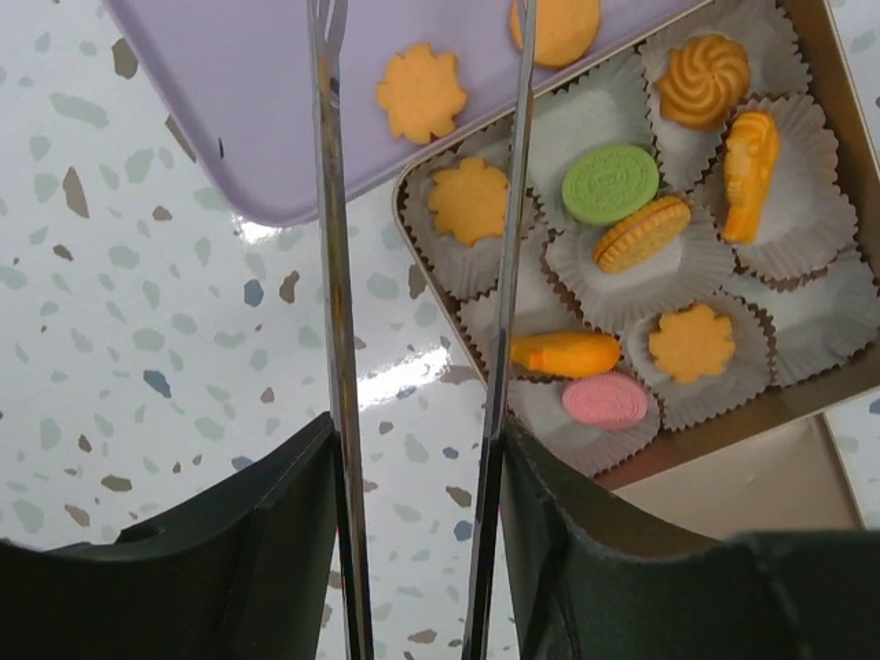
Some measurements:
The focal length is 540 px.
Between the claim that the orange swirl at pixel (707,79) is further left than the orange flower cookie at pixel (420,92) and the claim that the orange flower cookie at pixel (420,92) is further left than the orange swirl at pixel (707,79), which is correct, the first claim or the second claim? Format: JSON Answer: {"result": "the second claim"}
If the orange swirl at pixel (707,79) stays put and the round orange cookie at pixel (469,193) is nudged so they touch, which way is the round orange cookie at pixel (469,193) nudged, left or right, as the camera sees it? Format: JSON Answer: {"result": "right"}
